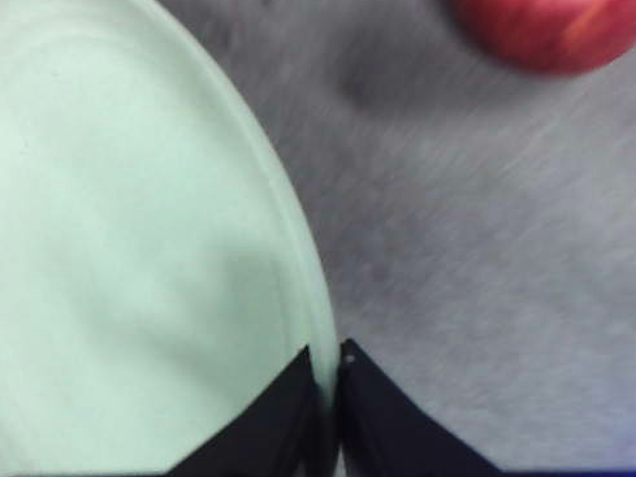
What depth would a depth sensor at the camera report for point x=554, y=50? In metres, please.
0.176
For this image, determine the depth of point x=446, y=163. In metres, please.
0.217
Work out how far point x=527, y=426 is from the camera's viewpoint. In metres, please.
0.197
